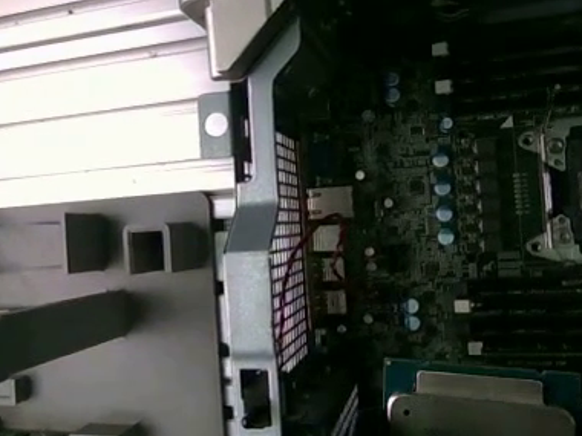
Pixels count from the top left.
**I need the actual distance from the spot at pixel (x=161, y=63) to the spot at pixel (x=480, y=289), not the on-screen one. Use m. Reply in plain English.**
Roughly 0.214 m.

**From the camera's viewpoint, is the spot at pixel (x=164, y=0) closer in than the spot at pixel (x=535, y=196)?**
nope

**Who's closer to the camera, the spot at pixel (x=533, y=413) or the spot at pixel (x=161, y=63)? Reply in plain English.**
The spot at pixel (x=533, y=413) is closer to the camera.

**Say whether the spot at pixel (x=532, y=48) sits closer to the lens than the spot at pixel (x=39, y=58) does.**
yep

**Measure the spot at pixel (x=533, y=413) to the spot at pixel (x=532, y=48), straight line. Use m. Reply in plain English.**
Looks like 0.191 m.

